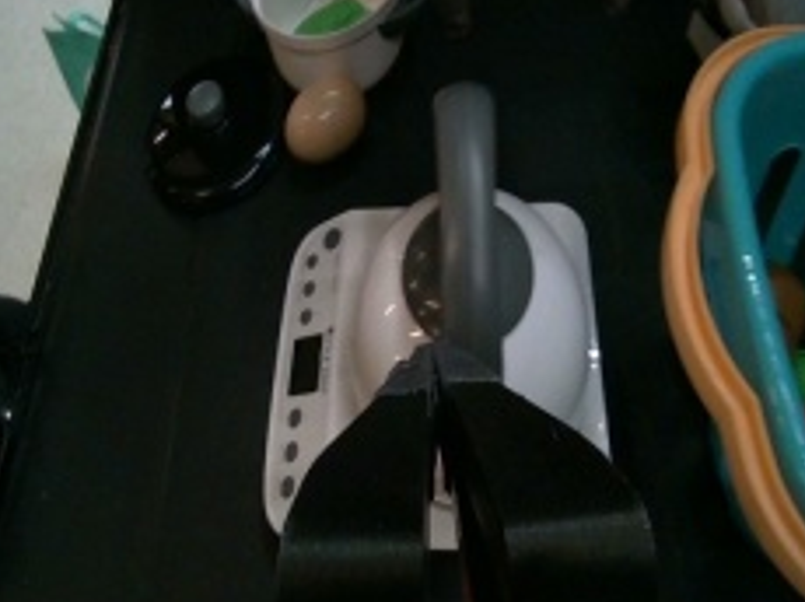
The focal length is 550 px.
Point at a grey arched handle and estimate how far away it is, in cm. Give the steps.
Pixel: (463, 113)
Opposite edges: (444, 229), (493, 228)
Span in the image = √((493 − 444)² + (229 − 228)²) = 49 px
True span ≈ 1.8 cm
Depth = focal length × true span ÷ span in the image = 550 × 1.8 ÷ 49 = 20.2 cm
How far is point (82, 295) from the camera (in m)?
0.386
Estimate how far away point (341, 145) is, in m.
0.398
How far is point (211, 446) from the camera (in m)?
0.332
